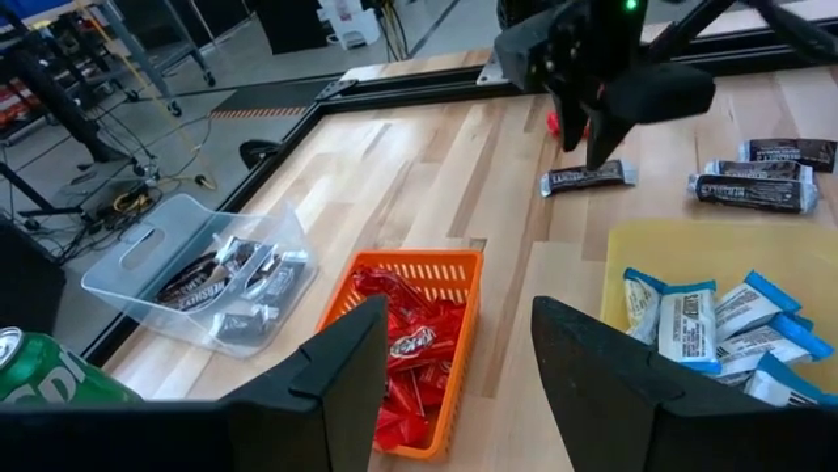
Input: Calculate the gripper-frame translation, excluding approach, that aligns the gripper with the piled red candy at pixel 423,321.
(A) 0.01 m to the left; 0.11 m down (B) 0.01 m to the left; 0.11 m up
Output: A
Input: right of the claw: the dark brown candy bar at pixel 568,178?
(A) Yes (B) No
Output: A
Input: is the yellow bin at pixel 688,251 on the gripper's right side
(A) No (B) Yes
Output: B
Input: What is the separation between the fingertips and the orange bin at pixel 440,270?
(A) 0.12 m (B) 0.23 m
Output: B
